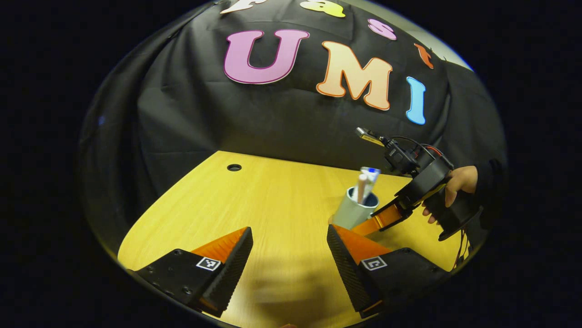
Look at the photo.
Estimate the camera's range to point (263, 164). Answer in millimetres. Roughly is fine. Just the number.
579
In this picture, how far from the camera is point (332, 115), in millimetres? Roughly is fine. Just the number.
528
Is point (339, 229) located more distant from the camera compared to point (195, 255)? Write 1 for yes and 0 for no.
1
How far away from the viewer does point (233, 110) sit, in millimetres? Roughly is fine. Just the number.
496
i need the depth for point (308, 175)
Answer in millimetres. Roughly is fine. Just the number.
559
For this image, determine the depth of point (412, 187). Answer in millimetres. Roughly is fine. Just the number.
168
